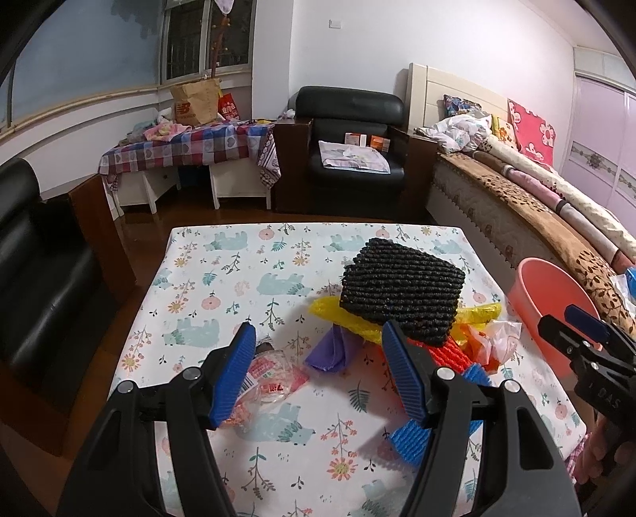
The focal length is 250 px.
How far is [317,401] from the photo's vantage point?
18.4 centimetres

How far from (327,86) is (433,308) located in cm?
191.1

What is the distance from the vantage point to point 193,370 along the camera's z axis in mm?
73

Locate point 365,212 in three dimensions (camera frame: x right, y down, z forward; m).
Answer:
(0.270, -0.289, 1.386)

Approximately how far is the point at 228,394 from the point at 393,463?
0.15 metres

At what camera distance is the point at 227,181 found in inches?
53.44

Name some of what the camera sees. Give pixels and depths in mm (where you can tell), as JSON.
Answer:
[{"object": "pink plastic bin", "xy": [548, 306]}, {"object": "purple scrap", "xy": [327, 351], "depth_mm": 210}, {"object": "black foam net", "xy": [402, 286]}, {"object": "checked-cloth table", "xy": [186, 146], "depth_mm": 1138}, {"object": "clear red-printed wrapper", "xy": [270, 381]}, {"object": "floral-cloth table", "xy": [223, 278], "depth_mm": 294}]

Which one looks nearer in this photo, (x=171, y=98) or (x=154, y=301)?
(x=154, y=301)

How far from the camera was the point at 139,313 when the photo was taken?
22.4 cm

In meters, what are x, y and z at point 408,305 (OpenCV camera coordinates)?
(0.069, 0.033, 0.178)

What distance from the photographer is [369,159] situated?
1233mm

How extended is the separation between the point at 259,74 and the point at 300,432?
197.9 centimetres

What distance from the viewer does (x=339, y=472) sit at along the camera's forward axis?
13.2 centimetres

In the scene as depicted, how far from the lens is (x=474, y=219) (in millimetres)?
916

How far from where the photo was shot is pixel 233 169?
4.266ft

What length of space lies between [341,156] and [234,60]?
1.34 m

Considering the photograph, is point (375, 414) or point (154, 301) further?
point (154, 301)

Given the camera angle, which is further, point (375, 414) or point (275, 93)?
point (275, 93)
